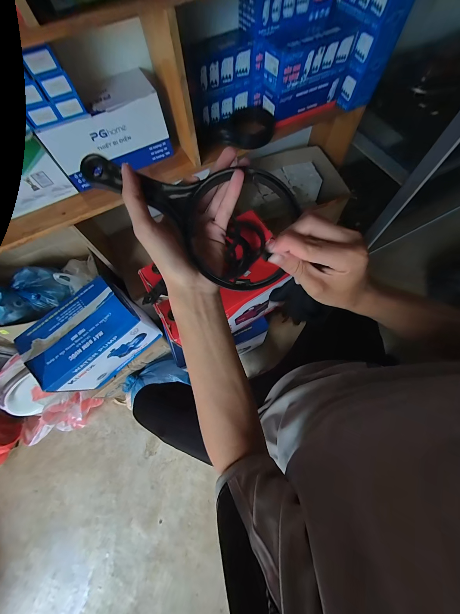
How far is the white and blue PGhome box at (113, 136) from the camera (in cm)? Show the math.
Edges: (43, 145), (158, 96)
Actual size ≈ 32.7 cm
Size in pixels = √((158 - 43)² + (145 - 96)²) = 125 px
Focal length ≈ 230 px
Depth = focal length · actual size / size in pixels = 230 · 32.7 / 125 = 60.2 cm
